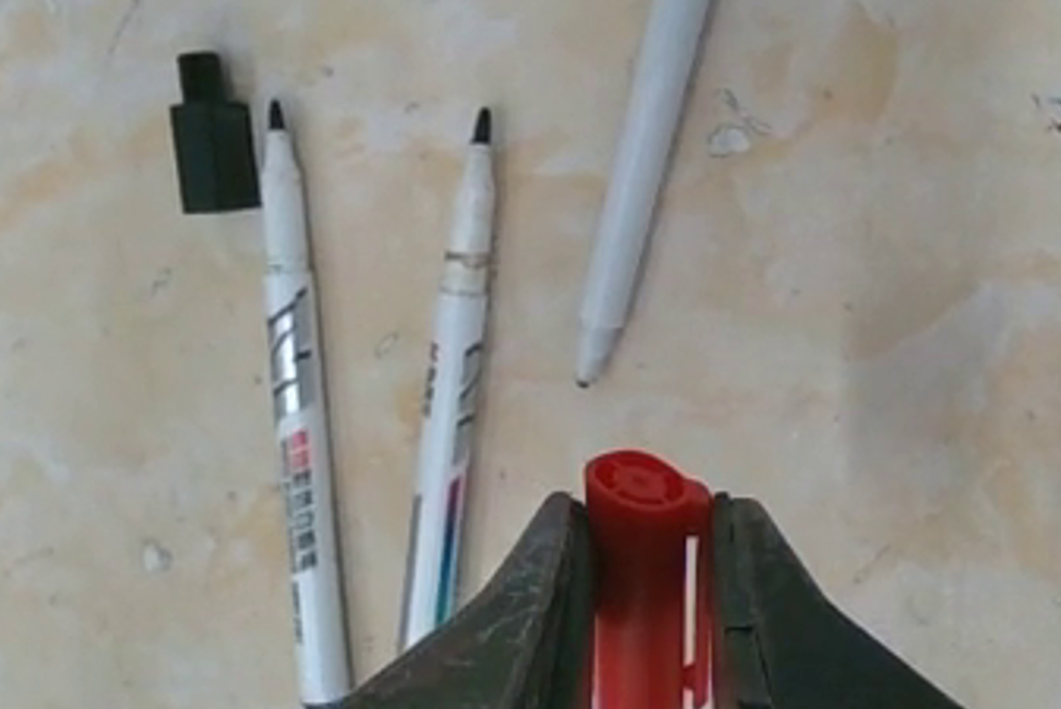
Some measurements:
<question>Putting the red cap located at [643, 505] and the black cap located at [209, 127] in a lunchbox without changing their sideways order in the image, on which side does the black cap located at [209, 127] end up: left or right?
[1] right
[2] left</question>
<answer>[2] left</answer>
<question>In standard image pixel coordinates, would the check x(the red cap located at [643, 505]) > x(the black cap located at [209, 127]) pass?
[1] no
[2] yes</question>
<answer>[2] yes</answer>
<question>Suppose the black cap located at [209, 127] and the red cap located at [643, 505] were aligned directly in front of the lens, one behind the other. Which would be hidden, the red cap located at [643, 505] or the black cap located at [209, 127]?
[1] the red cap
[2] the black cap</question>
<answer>[2] the black cap</answer>
